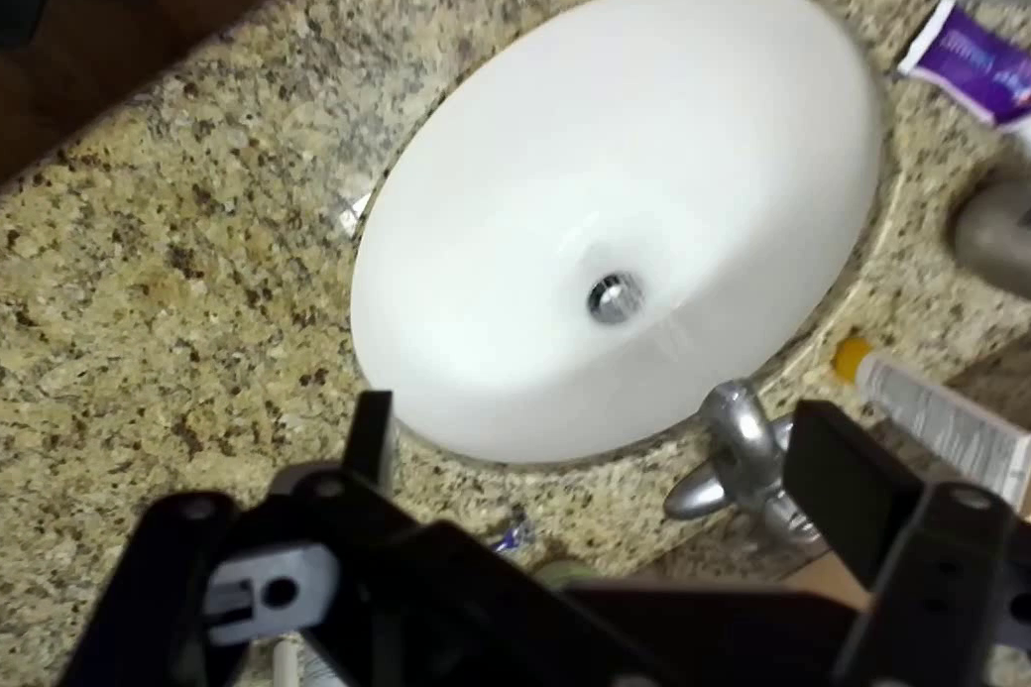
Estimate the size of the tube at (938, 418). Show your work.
Real span ≈ 16.8 cm
Endpoints: (834, 353), (1030, 475)
Span in the image = √((1030 - 834)² + (475 - 353)²) = 231 px
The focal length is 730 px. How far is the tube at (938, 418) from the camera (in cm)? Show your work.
Distance from the camera = focal length · real span / span in the image = 730 · 16.8 / 231 = 53.1 cm
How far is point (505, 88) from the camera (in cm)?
45.3
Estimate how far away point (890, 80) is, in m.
0.499
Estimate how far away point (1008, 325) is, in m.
0.626
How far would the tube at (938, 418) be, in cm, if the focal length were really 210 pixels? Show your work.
Distance from the camera = focal length · real span / span in the image = 210 · 16.8 / 231 = 15.3 cm
